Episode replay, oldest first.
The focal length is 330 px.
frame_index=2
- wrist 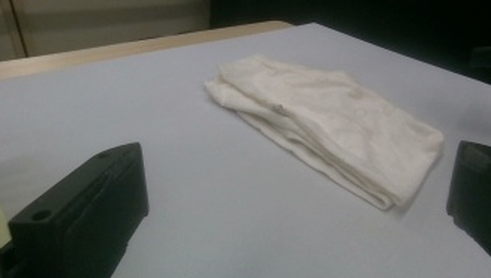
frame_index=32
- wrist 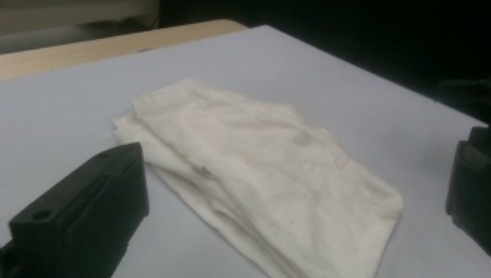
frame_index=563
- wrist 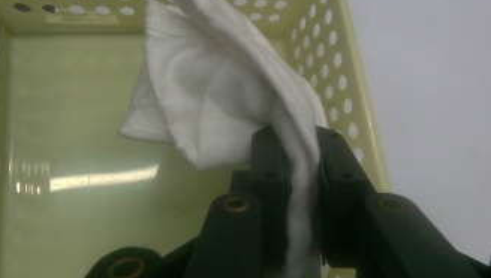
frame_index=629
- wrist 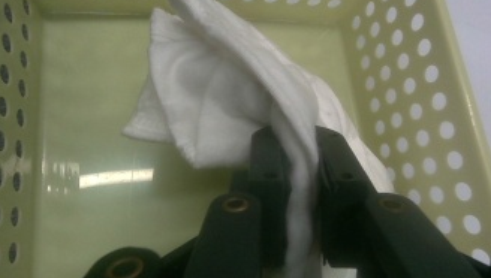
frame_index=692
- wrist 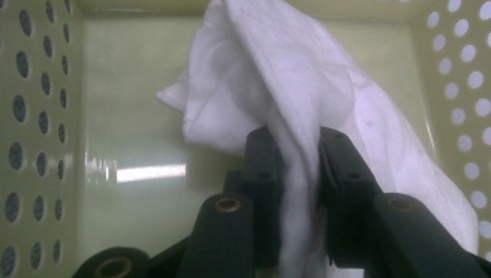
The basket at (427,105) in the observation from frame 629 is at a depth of 0.164 m.
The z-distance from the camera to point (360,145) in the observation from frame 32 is 0.371 m.
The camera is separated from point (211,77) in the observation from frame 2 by 0.426 m.
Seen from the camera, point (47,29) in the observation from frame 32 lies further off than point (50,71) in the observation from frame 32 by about 1.034 m.
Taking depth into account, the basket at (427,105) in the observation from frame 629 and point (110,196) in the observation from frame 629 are 0.176 m apart.
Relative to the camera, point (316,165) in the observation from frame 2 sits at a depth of 0.300 m.
